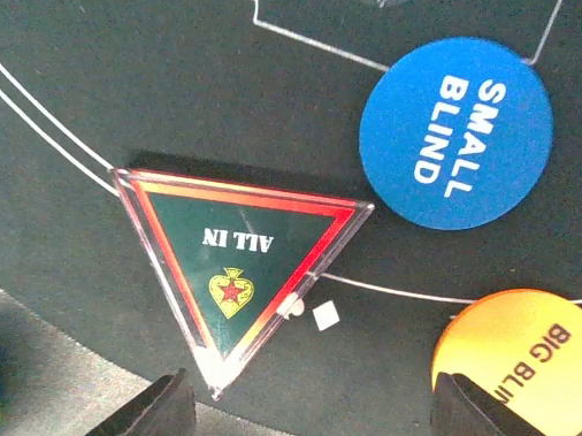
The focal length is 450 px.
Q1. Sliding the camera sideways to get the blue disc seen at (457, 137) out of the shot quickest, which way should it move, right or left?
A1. Left.

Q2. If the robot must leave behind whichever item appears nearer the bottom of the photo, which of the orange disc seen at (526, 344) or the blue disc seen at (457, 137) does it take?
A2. The blue disc.

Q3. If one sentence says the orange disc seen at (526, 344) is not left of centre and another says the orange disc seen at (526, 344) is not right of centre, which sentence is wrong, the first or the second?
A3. The second.

